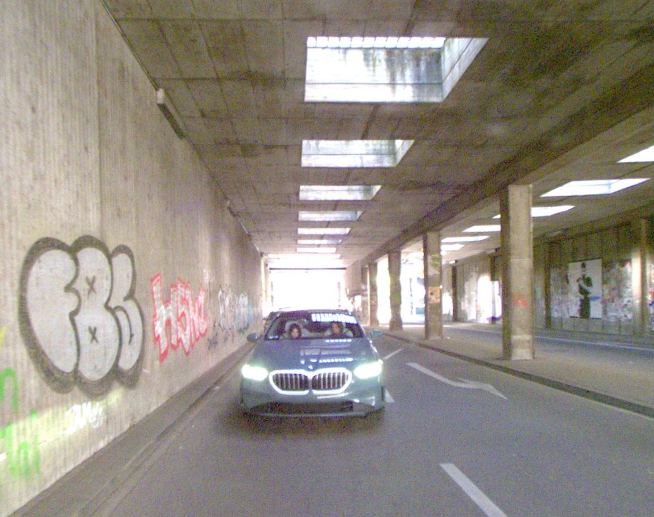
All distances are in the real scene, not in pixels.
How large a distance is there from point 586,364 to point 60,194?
1237 cm

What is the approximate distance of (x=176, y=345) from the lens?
26.9 feet

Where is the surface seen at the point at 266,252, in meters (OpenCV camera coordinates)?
(-3.93, -0.29, 30.24)

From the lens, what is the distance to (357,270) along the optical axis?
128 ft

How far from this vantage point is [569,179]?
529 inches

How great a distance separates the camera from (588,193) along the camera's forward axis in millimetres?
16439

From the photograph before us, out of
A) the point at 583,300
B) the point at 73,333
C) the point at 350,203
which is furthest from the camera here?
the point at 583,300

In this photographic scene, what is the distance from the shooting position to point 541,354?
14.9 m

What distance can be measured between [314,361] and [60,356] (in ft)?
10.3

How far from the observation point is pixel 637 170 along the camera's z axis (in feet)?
42.6

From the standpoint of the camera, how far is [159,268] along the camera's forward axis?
7420mm

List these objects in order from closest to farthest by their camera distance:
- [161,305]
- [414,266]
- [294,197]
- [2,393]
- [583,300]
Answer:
[2,393] < [161,305] < [294,197] < [583,300] < [414,266]

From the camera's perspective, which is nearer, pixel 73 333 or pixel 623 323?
pixel 73 333

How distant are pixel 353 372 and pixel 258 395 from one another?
46.9 inches

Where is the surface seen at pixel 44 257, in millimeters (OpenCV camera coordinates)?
(-2422, -2, 4010)

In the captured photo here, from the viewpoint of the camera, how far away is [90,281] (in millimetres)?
4839

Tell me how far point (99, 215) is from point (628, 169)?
1269 centimetres

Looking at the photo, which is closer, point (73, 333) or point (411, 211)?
point (73, 333)

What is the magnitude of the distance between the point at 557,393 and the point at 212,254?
830 cm

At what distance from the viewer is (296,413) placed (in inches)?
215

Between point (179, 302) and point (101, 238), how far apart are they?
3554mm

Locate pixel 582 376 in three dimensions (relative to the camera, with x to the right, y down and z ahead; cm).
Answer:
(494, 236, 958)

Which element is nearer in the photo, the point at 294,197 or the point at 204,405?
the point at 204,405
